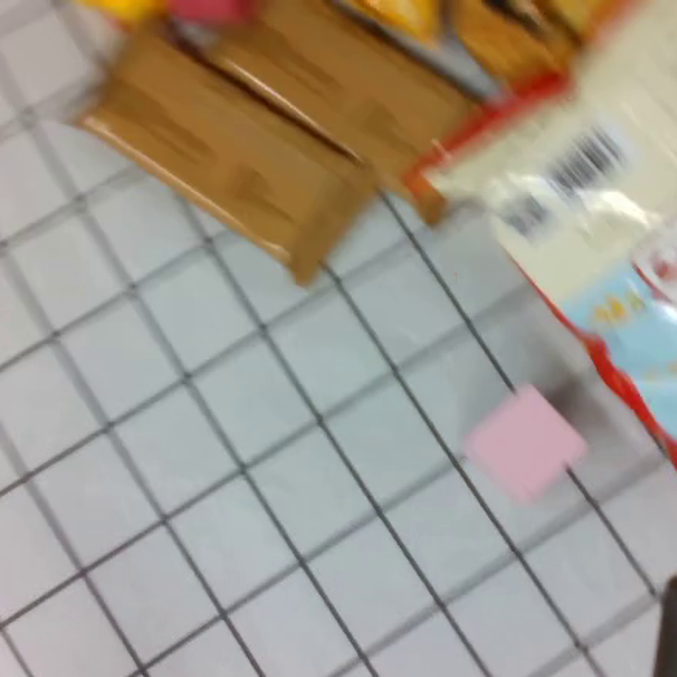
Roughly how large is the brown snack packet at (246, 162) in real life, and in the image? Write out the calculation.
Physical size ≈ 12.6 cm
Edge pixels: (113, 66), (343, 233)
Size in pixels = sqrt((343 - 113)^2 + (233 - 66)^2) = 284 px
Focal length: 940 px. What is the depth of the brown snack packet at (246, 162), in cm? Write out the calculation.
Depth = focal length * physical size / size in pixels = 940 * 12.6 / 284 = 41.7 cm
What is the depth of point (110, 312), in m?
0.42
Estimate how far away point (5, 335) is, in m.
0.42
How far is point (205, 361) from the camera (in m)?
0.42
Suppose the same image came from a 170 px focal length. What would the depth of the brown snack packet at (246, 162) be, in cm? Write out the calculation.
Depth = focal length * physical size / size in pixels = 170 * 12.6 / 284 = 7.5 cm
